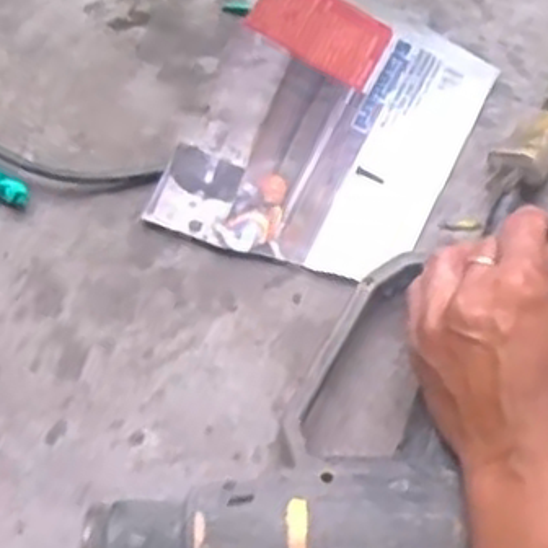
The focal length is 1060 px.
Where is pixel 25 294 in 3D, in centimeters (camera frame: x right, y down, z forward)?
(-13.6, 1.1, 57.4)

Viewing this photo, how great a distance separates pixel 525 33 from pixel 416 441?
10.23 inches

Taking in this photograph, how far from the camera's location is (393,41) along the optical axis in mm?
598

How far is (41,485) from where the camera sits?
0.547 m

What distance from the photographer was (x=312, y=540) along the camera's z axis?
1.573ft

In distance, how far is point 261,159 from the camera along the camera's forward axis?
59.8cm

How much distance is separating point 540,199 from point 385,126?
0.317 ft

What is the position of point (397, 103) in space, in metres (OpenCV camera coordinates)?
(0.070, -0.096, 0.609)

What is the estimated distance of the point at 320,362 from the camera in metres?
0.539

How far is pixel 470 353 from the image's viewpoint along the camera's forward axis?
472mm

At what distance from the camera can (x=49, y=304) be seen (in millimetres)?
575

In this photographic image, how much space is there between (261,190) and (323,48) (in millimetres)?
85

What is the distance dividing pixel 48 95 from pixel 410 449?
278 mm

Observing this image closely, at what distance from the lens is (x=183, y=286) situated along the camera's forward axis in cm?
58.1

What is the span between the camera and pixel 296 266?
582 millimetres

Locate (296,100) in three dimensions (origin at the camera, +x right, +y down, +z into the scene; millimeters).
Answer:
(12, -97, 600)

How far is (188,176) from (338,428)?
0.162 meters
